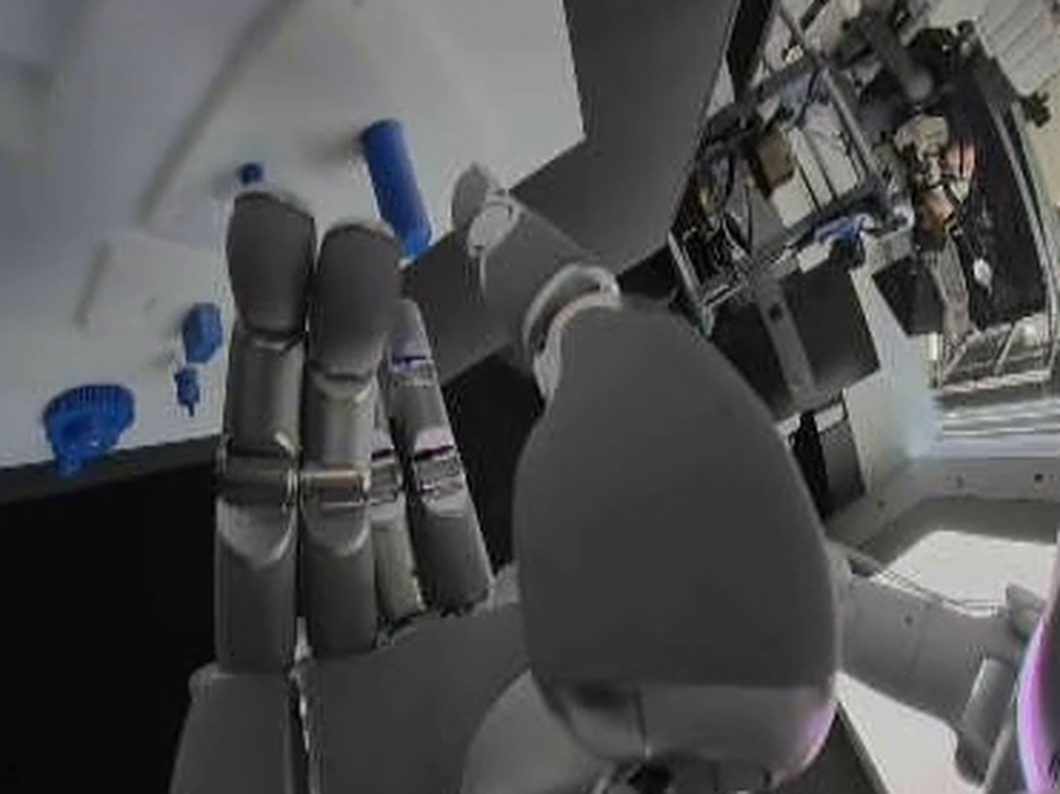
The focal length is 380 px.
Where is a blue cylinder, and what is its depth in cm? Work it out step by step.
Location: (381, 144)
Edge pixels: (378, 125), (415, 254)
Size in the image = √((415 − 378)² + (254 − 125)²) = 134 px
Real size ≈ 4.4 cm
Distance = focal length × real size ÷ size in the image = 380 × 4.4 ÷ 134 = 12.5 cm
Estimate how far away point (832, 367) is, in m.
0.819
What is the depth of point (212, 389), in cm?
24.2
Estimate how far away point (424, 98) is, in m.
0.132
